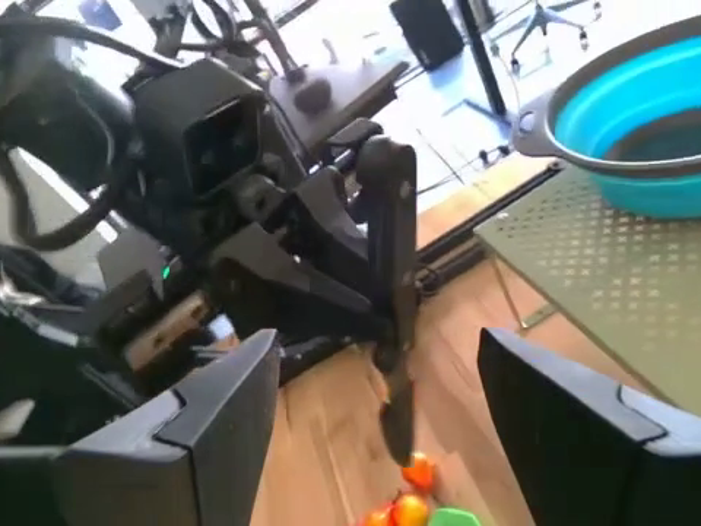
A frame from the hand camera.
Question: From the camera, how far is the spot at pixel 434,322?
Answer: 0.623m

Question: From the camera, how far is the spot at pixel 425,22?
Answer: 3.245m

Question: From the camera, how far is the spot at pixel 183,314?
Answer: 0.211m

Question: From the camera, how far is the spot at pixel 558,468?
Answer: 0.075m

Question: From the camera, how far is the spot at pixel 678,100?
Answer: 0.419m

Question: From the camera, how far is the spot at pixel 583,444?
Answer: 0.069m

